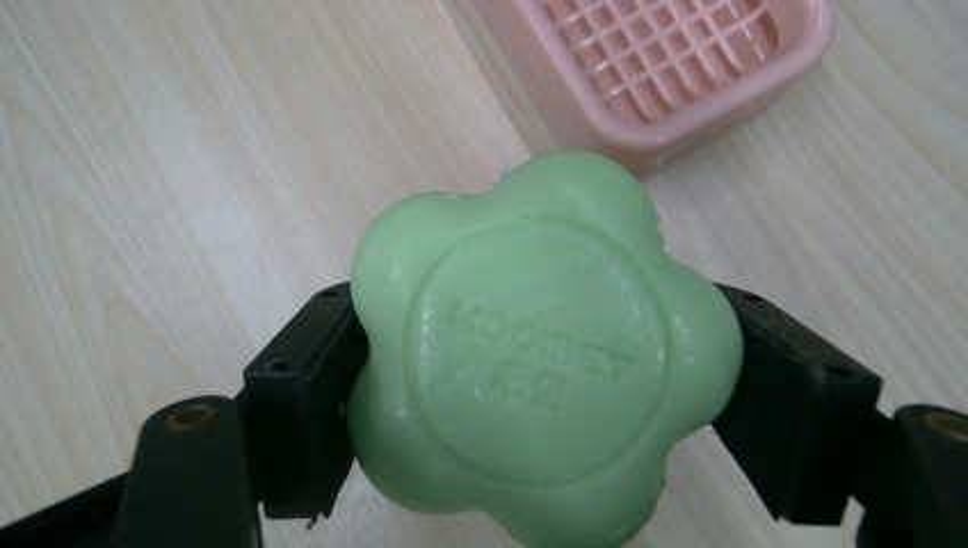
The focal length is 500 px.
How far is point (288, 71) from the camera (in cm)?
18.3
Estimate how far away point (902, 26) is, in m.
0.18
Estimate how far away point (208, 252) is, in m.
0.18
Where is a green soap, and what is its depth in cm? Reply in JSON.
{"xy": [555, 343], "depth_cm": 7.0}
